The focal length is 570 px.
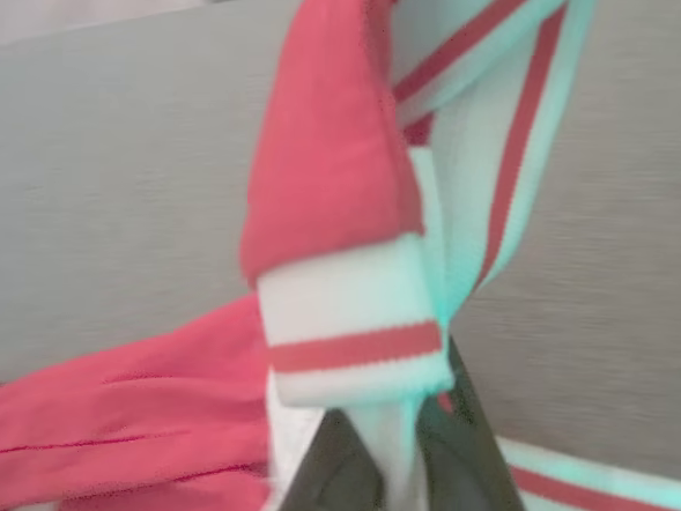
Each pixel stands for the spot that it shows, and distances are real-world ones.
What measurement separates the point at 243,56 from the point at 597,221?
24.2 centimetres

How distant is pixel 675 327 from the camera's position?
212 millimetres

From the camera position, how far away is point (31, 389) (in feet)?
0.923

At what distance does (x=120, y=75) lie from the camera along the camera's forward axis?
0.410 meters

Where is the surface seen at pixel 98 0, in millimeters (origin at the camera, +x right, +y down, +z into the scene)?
(-453, -480, 1152)

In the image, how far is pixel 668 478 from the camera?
193 mm

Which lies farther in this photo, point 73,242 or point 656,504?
point 73,242

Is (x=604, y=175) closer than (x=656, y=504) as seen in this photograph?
No

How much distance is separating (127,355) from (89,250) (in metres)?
0.091

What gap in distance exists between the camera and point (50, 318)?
1.084 feet

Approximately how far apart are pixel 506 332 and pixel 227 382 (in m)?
0.124

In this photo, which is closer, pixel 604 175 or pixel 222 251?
pixel 604 175

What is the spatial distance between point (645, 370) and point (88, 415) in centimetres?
23.8

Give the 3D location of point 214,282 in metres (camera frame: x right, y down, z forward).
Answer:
(-0.063, 0.014, 0.297)

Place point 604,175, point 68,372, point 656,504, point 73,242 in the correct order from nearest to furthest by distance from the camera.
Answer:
point 656,504 → point 604,175 → point 68,372 → point 73,242

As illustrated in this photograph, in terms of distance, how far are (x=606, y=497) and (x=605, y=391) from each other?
43mm

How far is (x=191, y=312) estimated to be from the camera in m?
0.295

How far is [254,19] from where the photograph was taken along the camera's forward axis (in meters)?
0.389

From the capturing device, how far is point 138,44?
0.421 meters

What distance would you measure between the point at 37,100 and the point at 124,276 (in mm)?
192

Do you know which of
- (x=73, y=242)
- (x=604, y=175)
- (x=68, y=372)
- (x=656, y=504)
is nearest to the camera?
(x=656, y=504)

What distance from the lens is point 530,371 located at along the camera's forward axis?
0.225m

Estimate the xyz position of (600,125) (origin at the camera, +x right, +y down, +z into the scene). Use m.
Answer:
(0.122, -0.061, 0.261)
